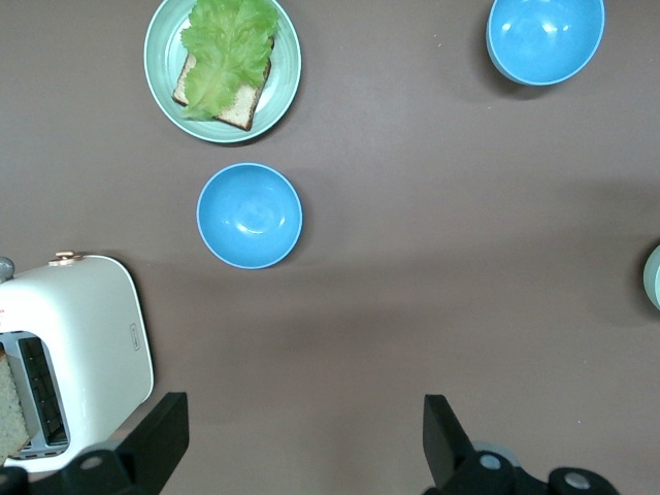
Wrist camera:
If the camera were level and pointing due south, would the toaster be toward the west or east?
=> east
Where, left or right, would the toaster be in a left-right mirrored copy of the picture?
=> right
